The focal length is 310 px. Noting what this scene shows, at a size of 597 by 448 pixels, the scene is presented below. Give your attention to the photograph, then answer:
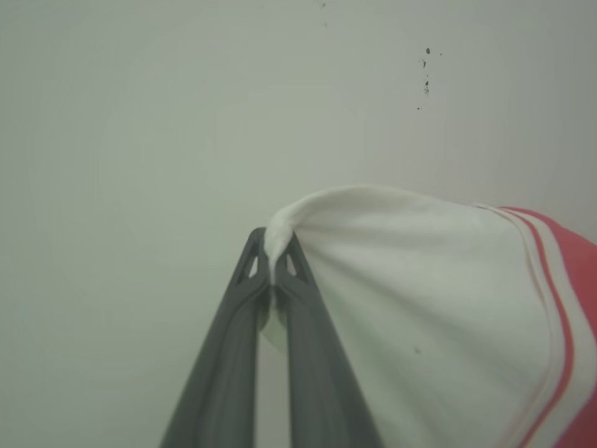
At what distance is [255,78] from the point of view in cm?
27.5

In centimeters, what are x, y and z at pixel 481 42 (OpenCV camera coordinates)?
(18.1, -17.9, 29.6)

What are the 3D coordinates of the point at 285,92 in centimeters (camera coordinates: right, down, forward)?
(-1.2, -12.3, 28.1)

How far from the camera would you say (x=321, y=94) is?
28.8cm

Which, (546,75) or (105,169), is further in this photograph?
(546,75)

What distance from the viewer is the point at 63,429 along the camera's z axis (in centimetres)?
29.0

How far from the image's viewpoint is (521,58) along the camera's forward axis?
0.300m

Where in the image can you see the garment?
(450, 311)

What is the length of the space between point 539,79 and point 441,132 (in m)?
0.115

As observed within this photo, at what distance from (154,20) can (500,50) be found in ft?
1.086

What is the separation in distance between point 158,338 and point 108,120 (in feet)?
0.701

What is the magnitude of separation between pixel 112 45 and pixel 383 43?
248 mm

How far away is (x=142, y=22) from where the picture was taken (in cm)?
25.3

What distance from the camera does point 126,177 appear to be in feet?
0.903

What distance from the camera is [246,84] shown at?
27.4 centimetres

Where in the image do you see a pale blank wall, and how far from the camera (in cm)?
(76, 156), 26.0 cm

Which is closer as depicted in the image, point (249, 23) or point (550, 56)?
point (249, 23)

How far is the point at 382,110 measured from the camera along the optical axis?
300mm
